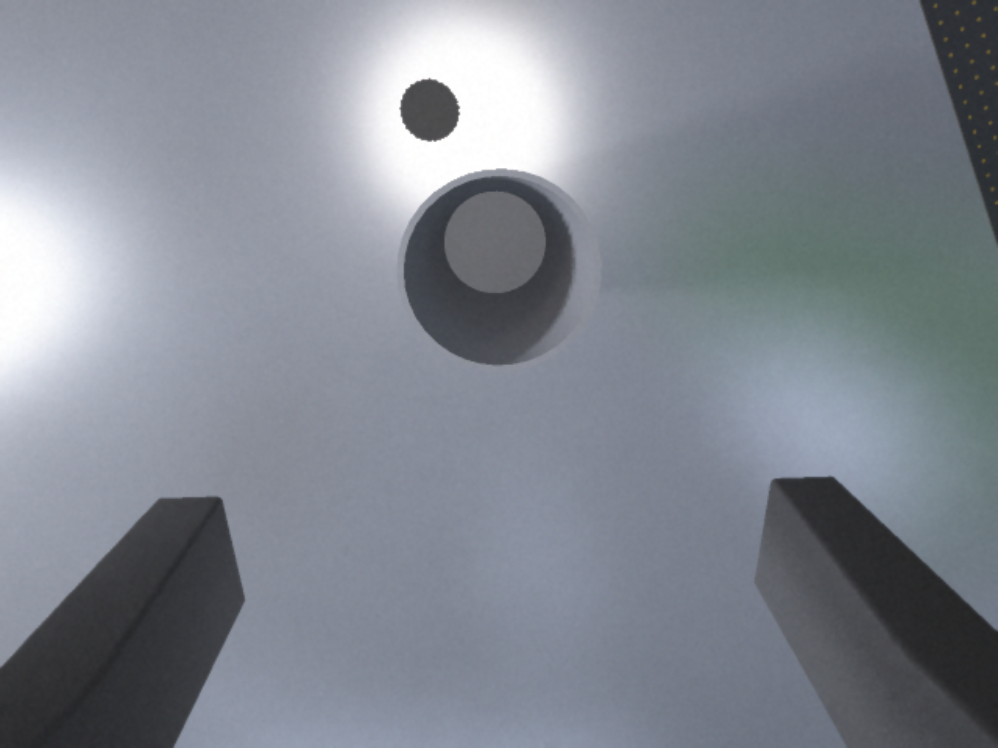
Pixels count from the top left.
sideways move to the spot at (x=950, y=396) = Right by 29 centimetres
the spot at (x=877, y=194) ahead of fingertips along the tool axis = 29 centimetres
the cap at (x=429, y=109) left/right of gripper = Left
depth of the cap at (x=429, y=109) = 31 centimetres
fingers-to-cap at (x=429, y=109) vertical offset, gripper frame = Up by 5 centimetres
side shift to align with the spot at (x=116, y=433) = Left by 23 centimetres
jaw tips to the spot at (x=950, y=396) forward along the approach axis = 29 centimetres
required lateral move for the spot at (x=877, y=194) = Right
